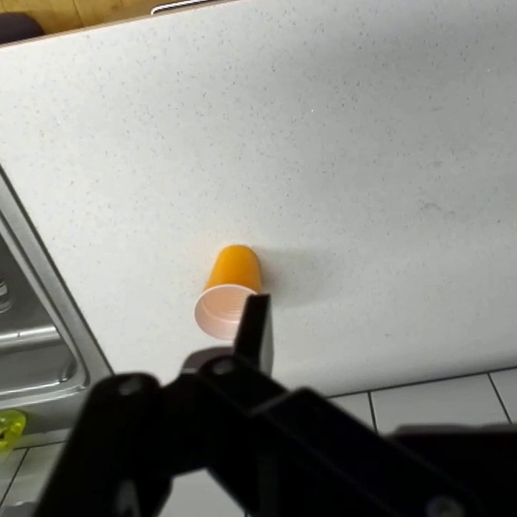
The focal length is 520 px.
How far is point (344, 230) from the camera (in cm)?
71.9
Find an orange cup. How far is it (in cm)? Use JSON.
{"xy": [234, 282], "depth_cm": 61.6}
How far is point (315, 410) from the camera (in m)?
0.092
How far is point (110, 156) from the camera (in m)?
0.645
